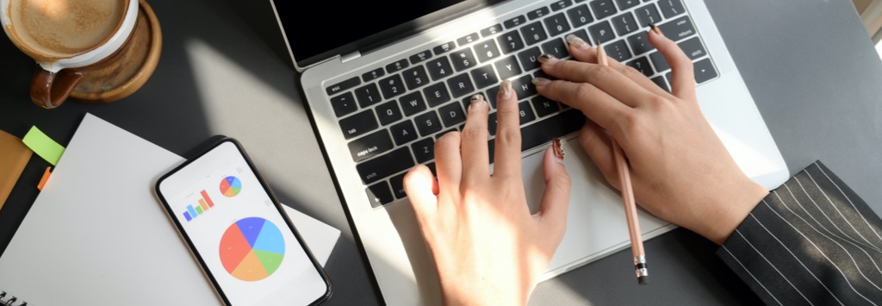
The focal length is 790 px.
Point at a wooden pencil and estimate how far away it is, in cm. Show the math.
Position in the image: (627, 196)
Edge pixels: (599, 43), (643, 283)
Span in the image = √((643 − 599)² + (283 − 43)²) = 244 px
Physical span ≈ 17.0 cm
Depth = focal length × physical span / span in the image = 790 × 17.0 / 244 = 55.0 cm
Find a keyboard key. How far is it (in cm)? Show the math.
Position in the image: (386, 165)
Edge pixels: (359, 175), (411, 156)
Span in the image = √((411 − 359)² + (175 − 156)²) = 55 px
Physical span ≈ 4.1 cm
Depth = focal length × physical span / span in the image = 790 × 4.1 / 55 = 58.9 cm
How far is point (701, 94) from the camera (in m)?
0.596
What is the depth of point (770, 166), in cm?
58.2
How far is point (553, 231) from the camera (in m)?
0.560
